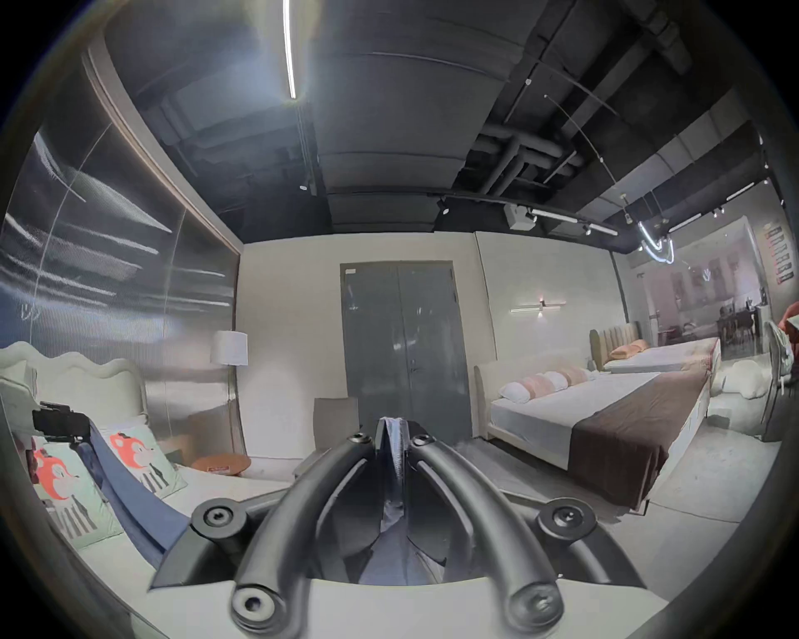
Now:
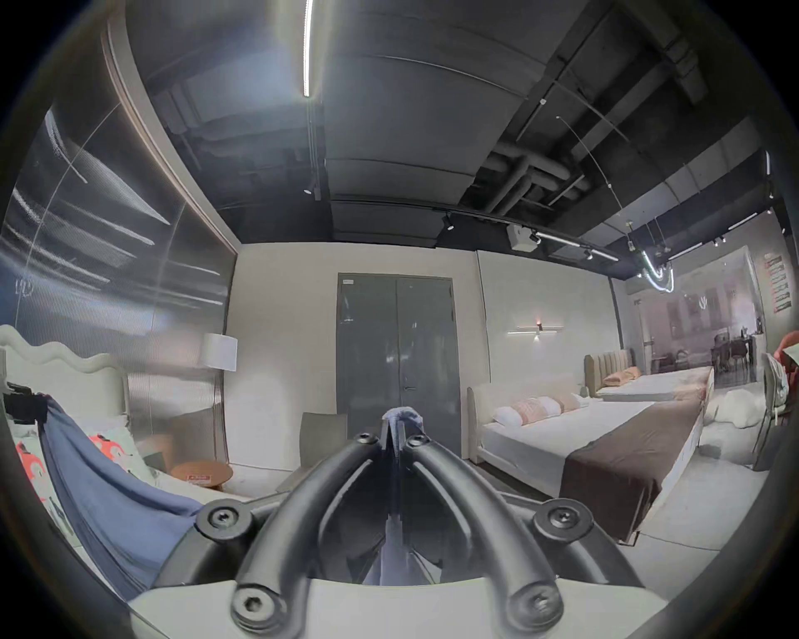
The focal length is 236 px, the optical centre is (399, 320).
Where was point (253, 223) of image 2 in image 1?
[253, 222]
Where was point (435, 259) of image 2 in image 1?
[434, 243]
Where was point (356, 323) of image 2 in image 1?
[361, 310]
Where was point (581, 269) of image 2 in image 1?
[581, 244]
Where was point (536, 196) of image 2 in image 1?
[530, 174]
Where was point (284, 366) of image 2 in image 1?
[294, 358]
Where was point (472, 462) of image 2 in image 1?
[483, 441]
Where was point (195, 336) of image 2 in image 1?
[206, 336]
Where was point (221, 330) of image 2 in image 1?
[230, 328]
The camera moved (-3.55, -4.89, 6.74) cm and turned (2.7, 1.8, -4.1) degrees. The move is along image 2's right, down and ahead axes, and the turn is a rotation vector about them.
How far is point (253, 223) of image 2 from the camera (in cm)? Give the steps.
Match in image 1: (253, 222)
Lens distortion: too large to triangulate
Depth ≈ 273.9 cm
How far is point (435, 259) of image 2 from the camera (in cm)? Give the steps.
Match in image 1: (434, 243)
Lens distortion: small
Without the rotation = (434, 243) rotated by (-2.7, -1.8, 4.1) degrees = (431, 258)
Disparity in x = 431 − 435 = -4 px, too small to triangulate
Depth ≈ 307.3 cm
